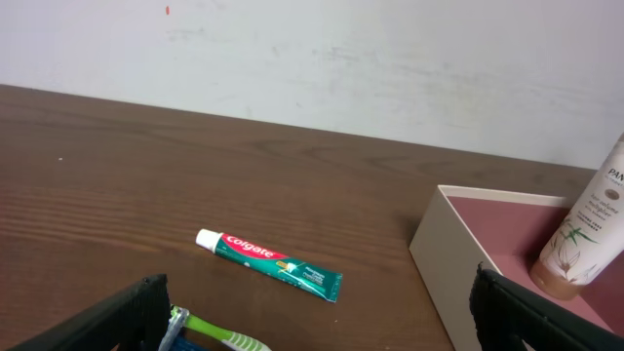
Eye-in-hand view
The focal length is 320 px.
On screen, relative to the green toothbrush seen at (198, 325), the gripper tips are higher.
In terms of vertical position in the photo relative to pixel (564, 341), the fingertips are further up.
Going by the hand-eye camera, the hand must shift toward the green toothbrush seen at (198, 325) down.
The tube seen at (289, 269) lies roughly 21.0 cm from the fingertips.
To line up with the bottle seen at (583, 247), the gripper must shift right.
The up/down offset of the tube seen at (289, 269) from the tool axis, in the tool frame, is 13.7 cm down.
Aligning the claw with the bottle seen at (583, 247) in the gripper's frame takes 25.8 cm to the right and 12.1 cm down.
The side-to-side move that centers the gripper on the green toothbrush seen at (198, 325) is 8.9 cm to the left.
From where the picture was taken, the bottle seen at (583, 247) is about 30.0 cm away.
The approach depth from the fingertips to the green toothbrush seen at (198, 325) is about 9.6 cm.
